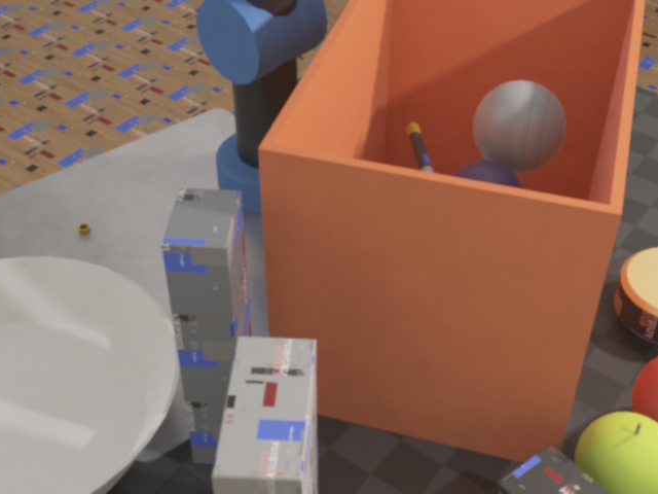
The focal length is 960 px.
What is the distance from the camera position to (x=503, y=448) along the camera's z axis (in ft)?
2.10

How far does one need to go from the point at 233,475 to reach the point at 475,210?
0.19 meters

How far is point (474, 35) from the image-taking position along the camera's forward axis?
779mm

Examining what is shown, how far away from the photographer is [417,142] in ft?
2.27

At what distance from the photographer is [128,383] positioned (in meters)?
0.69

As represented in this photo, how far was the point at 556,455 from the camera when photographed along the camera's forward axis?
57.6 cm

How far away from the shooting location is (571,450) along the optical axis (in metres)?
0.65

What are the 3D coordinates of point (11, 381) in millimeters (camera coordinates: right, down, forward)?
(-225, 95, 690)

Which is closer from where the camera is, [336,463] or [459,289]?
[459,289]

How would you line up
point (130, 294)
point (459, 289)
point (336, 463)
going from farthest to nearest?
1. point (130, 294)
2. point (336, 463)
3. point (459, 289)

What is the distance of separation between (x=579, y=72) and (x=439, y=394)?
12.16 inches

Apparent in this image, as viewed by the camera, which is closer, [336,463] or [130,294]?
[336,463]

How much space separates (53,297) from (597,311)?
421 mm

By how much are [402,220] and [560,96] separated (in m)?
0.31

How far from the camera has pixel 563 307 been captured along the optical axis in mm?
545

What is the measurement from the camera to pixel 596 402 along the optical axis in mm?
682

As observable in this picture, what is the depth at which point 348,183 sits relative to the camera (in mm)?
535

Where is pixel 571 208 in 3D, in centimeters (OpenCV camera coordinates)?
(12.7, -2.0, 50.1)

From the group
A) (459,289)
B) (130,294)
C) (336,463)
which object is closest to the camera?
(459,289)

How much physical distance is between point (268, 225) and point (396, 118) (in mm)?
313

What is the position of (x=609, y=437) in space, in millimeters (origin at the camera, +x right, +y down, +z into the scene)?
(173, 118, 588)

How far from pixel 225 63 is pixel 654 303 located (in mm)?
378
